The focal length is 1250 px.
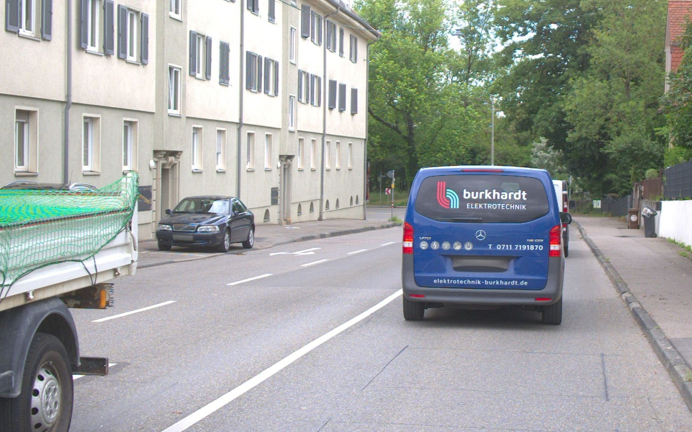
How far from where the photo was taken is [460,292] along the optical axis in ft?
44.5

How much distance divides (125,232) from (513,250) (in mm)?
6628

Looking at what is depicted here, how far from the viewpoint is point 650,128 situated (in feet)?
196

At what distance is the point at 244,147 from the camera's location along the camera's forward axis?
4455cm

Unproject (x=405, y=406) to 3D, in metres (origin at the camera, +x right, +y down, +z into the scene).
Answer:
(0.43, 1.37, 9.01)

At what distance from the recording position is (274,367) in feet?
35.4

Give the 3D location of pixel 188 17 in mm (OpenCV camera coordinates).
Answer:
(-4676, -5863, 36969)

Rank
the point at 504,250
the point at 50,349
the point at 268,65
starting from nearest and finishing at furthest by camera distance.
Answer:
the point at 50,349, the point at 504,250, the point at 268,65

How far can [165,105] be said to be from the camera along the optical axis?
117 ft

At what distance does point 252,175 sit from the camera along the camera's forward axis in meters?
45.7

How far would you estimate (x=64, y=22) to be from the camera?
93.0 feet

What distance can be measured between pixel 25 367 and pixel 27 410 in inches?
8.5

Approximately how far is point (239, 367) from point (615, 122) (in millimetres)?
67251

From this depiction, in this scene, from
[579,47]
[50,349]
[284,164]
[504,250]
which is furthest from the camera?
[579,47]

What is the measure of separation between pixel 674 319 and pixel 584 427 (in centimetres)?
698

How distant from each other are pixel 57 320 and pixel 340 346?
5.62 metres

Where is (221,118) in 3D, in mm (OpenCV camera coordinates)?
(-4146, -3219, 41377)

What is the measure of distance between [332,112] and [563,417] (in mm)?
52085

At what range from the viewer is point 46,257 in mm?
6514

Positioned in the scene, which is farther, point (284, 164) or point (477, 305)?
point (284, 164)

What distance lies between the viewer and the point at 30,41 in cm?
2657

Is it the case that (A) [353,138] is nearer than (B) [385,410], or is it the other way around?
(B) [385,410]

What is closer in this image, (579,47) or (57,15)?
(57,15)
